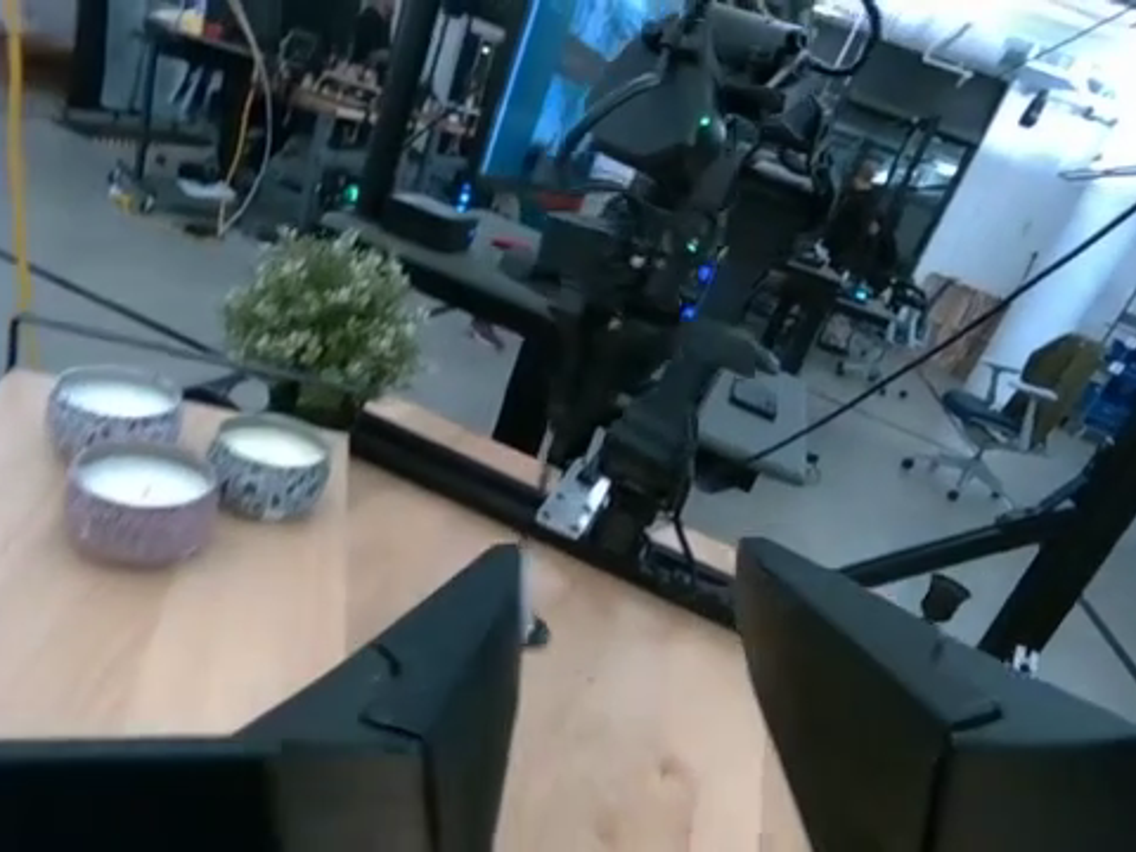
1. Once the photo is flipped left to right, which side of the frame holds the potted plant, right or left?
right
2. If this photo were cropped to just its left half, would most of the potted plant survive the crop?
yes
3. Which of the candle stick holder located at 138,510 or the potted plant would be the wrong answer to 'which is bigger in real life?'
the candle stick holder
